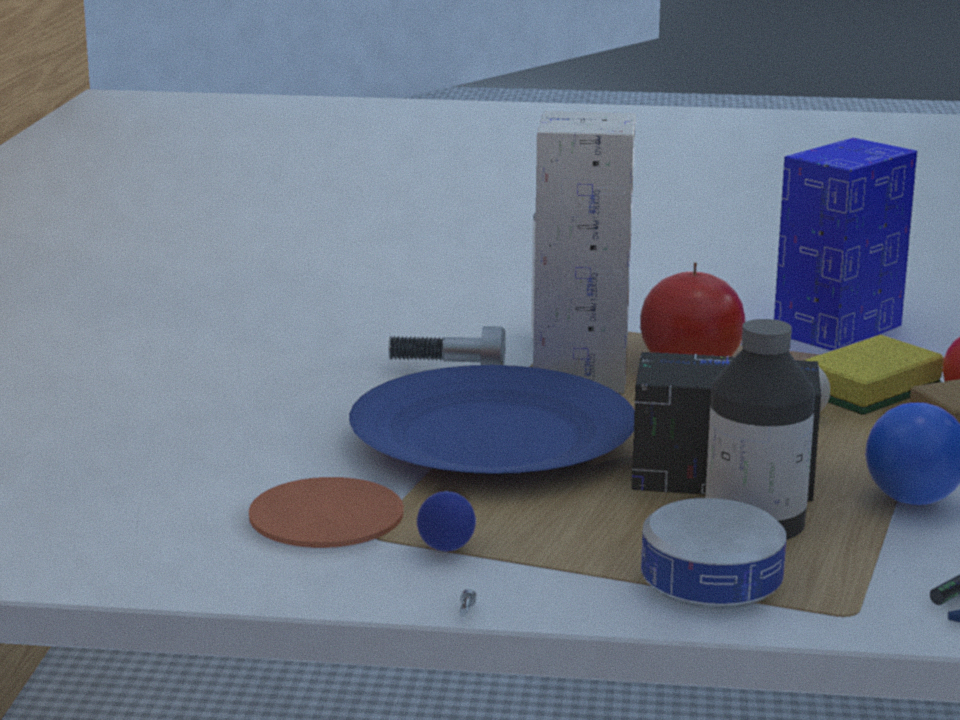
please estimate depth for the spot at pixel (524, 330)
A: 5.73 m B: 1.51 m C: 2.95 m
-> B
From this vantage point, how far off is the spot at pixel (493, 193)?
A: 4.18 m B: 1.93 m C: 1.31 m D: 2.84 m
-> B
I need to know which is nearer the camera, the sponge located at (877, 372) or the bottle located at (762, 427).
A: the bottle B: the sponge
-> A
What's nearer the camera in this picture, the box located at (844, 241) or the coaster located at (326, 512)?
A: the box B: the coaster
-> B
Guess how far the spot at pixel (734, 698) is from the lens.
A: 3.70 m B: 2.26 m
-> B
